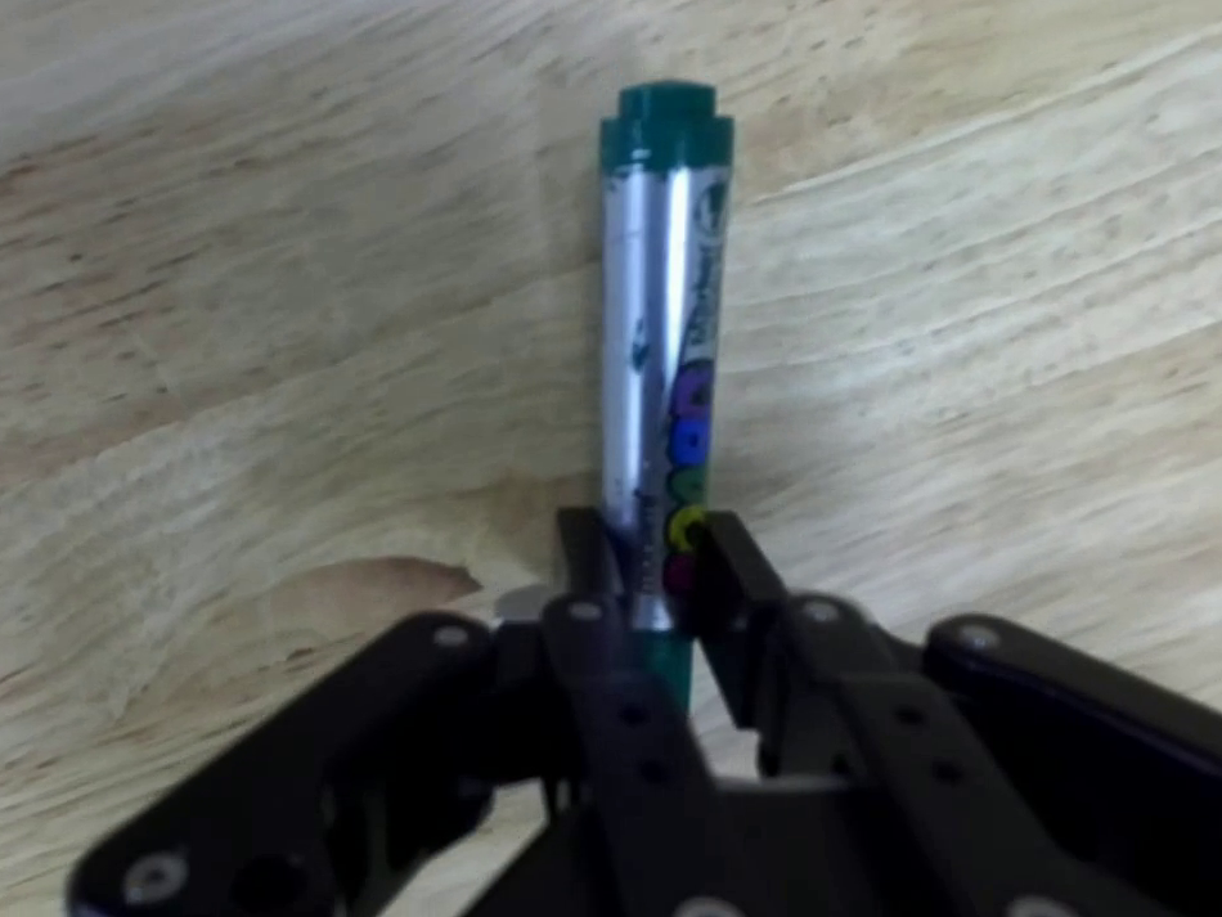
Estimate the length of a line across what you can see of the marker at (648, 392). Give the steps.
Physical size ≈ 1.8 cm
Endpoints: (602, 391), (712, 395)
Size in pixels = √((712 − 602)² + (395 − 391)²) = 110 px
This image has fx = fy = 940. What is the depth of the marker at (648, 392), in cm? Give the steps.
Distance = focal length × physical size / size in pixels = 940 × 1.8 / 110 = 15.4 cm
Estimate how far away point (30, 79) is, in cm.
15.8
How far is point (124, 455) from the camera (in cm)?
17.3
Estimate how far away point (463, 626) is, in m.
0.12
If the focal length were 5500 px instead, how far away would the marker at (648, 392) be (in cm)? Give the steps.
Distance = focal length × physical size / size in pixels = 5500 × 1.8 / 110 = 90.0 cm
